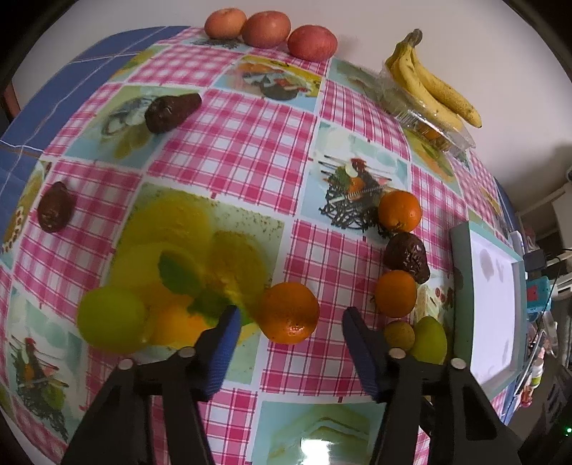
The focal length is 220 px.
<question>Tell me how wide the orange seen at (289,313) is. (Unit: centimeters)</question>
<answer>3.6 centimeters</answer>
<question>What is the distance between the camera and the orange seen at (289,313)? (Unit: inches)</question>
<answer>4.5 inches</answer>
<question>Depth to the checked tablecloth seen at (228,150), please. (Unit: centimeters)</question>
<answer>16.4 centimeters</answer>
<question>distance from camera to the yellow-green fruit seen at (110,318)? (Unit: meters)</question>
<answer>0.079 meters</answer>
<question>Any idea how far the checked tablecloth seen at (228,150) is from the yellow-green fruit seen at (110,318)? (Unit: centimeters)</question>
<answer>15.0 centimeters</answer>
